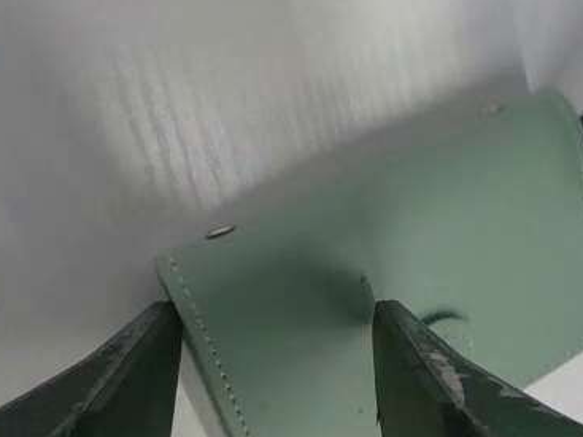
Estimate the distance from the camera to the spot at pixel (x=420, y=228).
Options: 30 centimeters | 15 centimeters
15 centimeters
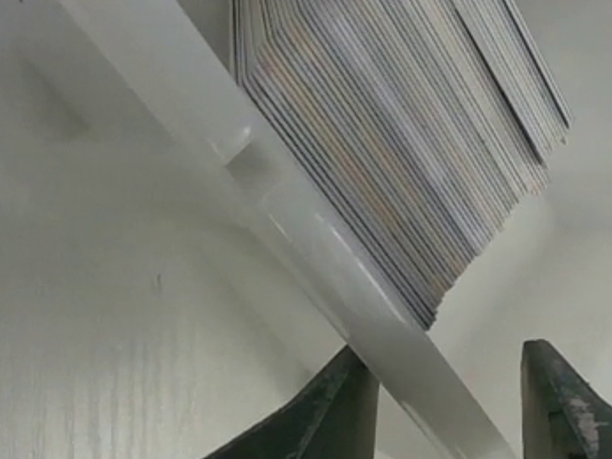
Estimate the distance from the camera to the spot at pixel (x=424, y=269).
Options: 13 centimeters | 19 centimeters
13 centimeters
